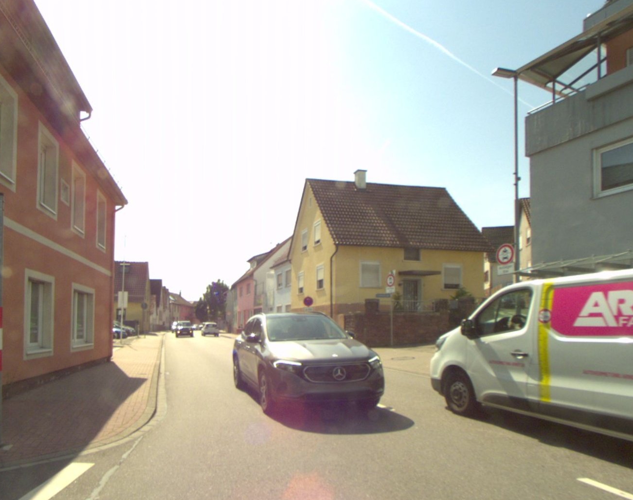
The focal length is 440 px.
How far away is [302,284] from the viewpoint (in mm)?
30083

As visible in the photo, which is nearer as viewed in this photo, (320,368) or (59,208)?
(320,368)

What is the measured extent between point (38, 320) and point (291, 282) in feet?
85.1

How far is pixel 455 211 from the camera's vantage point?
3036 cm

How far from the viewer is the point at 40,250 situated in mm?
8121

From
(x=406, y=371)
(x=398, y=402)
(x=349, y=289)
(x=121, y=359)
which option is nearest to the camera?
(x=398, y=402)

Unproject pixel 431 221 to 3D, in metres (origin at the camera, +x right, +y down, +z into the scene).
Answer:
(6.41, -1.49, 28.77)

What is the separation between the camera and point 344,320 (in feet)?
75.6

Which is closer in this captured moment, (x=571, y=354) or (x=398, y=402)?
(x=571, y=354)

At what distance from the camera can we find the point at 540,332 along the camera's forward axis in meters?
5.71

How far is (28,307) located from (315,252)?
2041 centimetres

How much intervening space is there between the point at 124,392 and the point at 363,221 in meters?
19.8

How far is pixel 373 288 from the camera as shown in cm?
2517

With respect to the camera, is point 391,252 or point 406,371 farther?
point 391,252

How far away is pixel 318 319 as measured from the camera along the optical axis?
26.4 metres

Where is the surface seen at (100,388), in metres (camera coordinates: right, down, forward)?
(-4.77, 3.03, 8.76)

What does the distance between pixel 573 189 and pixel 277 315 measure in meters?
26.3

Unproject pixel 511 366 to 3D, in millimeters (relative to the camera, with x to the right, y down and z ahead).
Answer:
(2352, 1503, 6016)

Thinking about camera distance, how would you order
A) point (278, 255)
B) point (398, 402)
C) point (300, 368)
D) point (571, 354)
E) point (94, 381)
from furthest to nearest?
point (278, 255)
point (94, 381)
point (398, 402)
point (300, 368)
point (571, 354)

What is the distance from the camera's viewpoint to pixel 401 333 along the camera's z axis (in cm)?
2050

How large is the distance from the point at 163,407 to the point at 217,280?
2483 inches

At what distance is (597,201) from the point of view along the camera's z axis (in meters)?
12.8

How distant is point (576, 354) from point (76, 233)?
10.3 m
